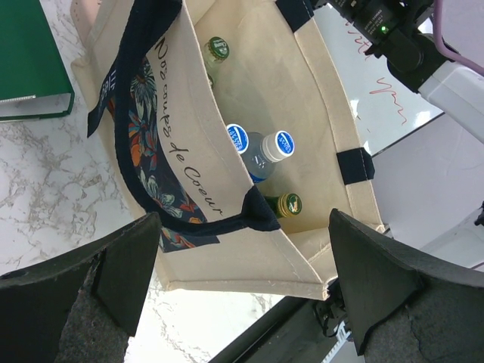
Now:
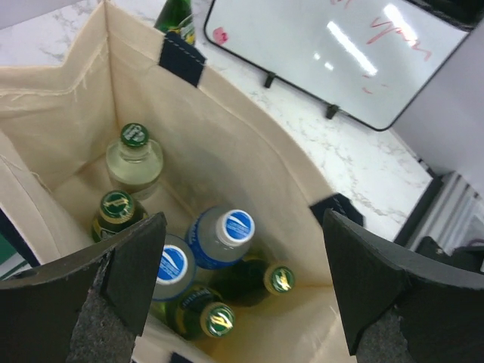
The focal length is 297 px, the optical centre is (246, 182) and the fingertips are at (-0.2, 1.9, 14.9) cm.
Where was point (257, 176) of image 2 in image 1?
[296, 123]
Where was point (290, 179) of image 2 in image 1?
[328, 129]
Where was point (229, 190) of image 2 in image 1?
[260, 129]
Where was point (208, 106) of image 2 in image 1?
[291, 51]
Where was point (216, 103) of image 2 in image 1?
[300, 52]
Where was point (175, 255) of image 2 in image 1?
[241, 133]
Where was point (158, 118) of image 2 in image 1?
[238, 47]
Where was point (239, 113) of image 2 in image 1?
[314, 67]
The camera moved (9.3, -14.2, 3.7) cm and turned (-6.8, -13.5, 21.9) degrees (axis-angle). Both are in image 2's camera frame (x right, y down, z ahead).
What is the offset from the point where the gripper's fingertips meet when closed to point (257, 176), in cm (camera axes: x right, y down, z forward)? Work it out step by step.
Match in image 1: (296, 123)
Lens distortion: small
With the camera's turn undone = (296, 123) rotated by (6.8, 13.5, -21.9) degrees = (338, 51)
Disparity in y = 51 − 176 = -125 px
Pixels from centre = 51 − 182 = -131 px
Depth = (focal length × move down − pixels from centre × move ahead) ÷ disparity = (297 × (-14.2) − (-131) × 3.7) ÷ (-125) = (-4217.4 − (-484.7)) ÷ (-125) = -3732.7 ÷ (-125) = 29.9 cm
Right of the camera = (x − centre x) × depth ÷ focal length = (257 − 246) × 29.9 ÷ 297 = 1.1 cm
Down from the camera = (y − centre y) × depth ÷ focal length = (176 − 182) × 29.9 ÷ 297 = -0.6 cm
From the fingertips = (right, down, depth) − fingertips = (1.1, -0.6, 29.9) − (-0.2, 1.9, 14.9) = (1.3, -2.5, 15.0) cm
Between the fingers? no
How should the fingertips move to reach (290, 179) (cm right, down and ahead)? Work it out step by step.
Match in image 1: (328, 129)
Lens distortion: small
With the camera's turn undone = (328, 129) rotated by (6.8, 13.5, -21.9) degrees = (375, 41)
Disparity in y = 41 − 179 = -138 px
Pixels from centre = 41 − 182 = -141 px
Depth = (focal length × move down − pixels from centre × move ahead) ÷ disparity = (297 × (-14.2) − (-141) × 3.7) ÷ (-138) = (-4217.4 − (-521.7)) ÷ (-138) = -3695.7 ÷ (-138) = 26.8 cm
Right of the camera = (x − centre x) × depth ÷ focal length = (290 − 246) × 26.8 ÷ 297 = 4.0 cm
Down from the camera = (y − centre y) × depth ÷ focal length = (179 − 182) × 26.8 ÷ 297 = -0.3 cm
From the fingertips = (right, down, depth) − fingertips = (4.0, -0.3, 26.8) − (-0.2, 1.9, 14.9) = (4.2, -2.2, 11.9) cm
Between the fingers? no
